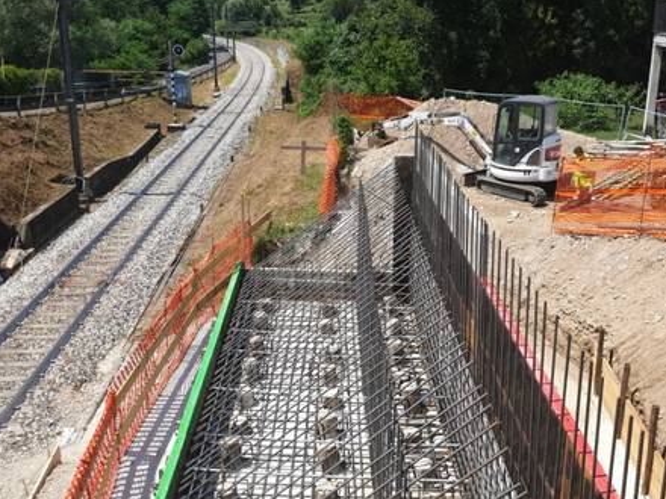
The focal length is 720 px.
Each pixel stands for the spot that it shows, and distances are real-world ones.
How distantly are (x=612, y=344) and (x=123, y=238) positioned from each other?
14.8m

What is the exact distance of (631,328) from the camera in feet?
36.4

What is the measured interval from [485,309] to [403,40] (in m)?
30.0

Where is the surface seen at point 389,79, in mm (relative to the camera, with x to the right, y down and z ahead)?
(2657, -7957, 33317)

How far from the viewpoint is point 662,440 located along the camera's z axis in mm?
9225

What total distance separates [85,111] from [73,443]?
2877 centimetres

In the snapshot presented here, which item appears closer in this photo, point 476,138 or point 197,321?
point 197,321

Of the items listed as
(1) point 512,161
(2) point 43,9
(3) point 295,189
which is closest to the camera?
(1) point 512,161

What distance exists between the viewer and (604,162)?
15609 millimetres

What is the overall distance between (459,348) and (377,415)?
3.53ft

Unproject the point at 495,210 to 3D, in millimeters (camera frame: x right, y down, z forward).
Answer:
(3889, -922, 17032)

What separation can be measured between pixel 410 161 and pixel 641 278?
4.57 m

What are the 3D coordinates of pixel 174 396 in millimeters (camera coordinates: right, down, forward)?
(-2524, 2357, 11738)

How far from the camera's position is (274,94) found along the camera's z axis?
5417 centimetres

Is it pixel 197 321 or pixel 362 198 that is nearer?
pixel 362 198

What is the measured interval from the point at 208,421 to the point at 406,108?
25069 millimetres

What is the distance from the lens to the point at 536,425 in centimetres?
457

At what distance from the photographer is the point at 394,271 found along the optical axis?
32.2ft

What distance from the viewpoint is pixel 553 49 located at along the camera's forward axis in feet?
116

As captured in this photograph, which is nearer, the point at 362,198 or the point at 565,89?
the point at 362,198

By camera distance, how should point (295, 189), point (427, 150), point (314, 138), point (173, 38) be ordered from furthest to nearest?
point (173, 38) > point (314, 138) > point (295, 189) > point (427, 150)

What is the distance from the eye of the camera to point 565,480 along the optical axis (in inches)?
162

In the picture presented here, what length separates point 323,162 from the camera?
24.8 meters
